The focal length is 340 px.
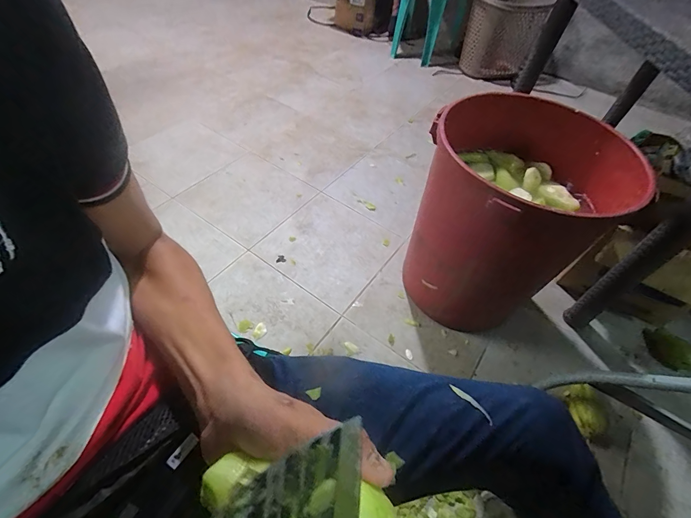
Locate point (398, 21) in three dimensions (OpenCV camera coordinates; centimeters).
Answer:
(35.3, -158.2, 224.7)

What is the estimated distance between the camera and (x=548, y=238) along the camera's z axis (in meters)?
0.60

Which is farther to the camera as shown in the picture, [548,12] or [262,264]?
[548,12]

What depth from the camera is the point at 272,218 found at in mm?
1235

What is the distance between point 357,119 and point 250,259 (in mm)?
1016

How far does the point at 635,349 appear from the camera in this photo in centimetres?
103.7

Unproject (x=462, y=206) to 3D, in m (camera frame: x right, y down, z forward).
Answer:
(0.243, -0.109, 0.705)

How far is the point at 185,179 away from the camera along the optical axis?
1317 millimetres

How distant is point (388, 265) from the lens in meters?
1.13

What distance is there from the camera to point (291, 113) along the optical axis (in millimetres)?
1744

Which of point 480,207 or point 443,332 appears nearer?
point 480,207

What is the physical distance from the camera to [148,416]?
10.64 inches

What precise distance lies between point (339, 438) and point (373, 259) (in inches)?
39.37

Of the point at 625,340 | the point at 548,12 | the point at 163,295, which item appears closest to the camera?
the point at 163,295

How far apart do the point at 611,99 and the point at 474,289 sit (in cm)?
225.9

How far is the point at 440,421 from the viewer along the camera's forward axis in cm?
37.7

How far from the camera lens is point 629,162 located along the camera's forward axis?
746 mm

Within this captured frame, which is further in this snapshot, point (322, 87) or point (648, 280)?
point (322, 87)

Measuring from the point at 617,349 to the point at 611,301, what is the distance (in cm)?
14.6

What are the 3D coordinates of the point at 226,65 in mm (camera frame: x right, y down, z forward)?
(-676, -1097, 1921)

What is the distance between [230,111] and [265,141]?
0.30 m

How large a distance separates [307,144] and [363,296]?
827mm

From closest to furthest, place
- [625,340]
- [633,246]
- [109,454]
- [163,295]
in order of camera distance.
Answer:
1. [109,454]
2. [163,295]
3. [633,246]
4. [625,340]
